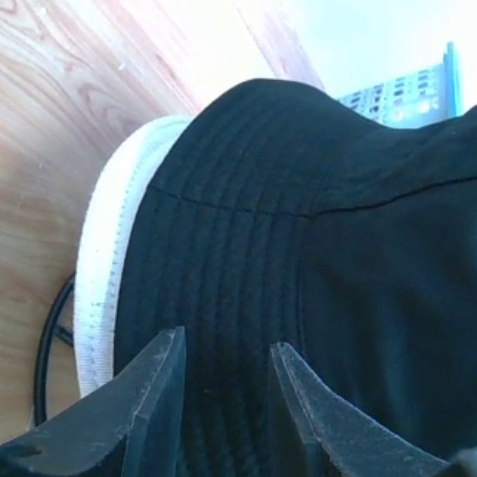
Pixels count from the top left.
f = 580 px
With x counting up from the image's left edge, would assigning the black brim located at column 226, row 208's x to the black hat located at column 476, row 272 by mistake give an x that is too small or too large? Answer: too small
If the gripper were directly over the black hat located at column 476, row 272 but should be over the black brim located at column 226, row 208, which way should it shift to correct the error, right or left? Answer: left
